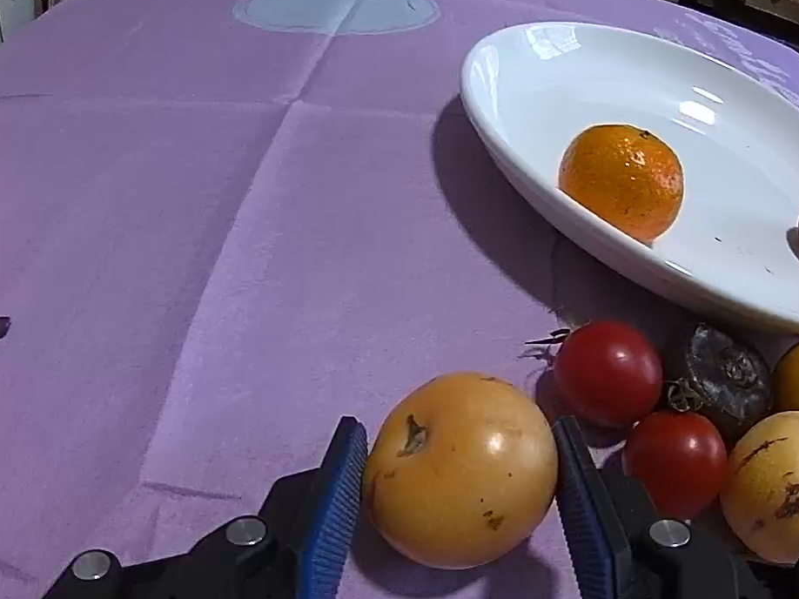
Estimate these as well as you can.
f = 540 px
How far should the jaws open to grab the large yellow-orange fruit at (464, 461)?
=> 0.039 m
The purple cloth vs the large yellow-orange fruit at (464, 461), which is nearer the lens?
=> the large yellow-orange fruit
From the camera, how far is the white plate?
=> 0.278 m
